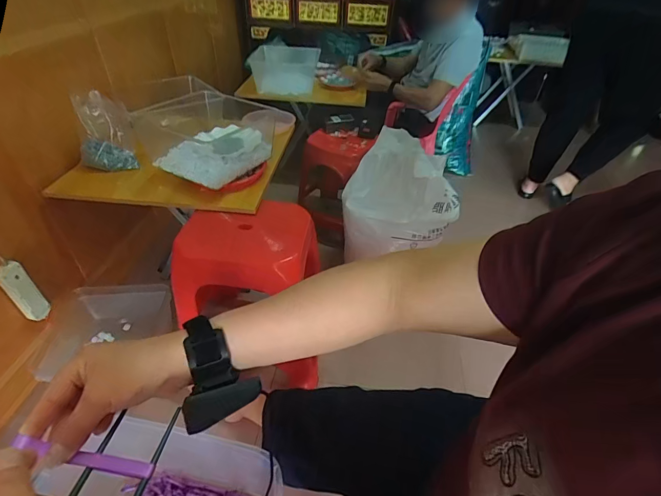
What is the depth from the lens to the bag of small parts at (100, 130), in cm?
109.2
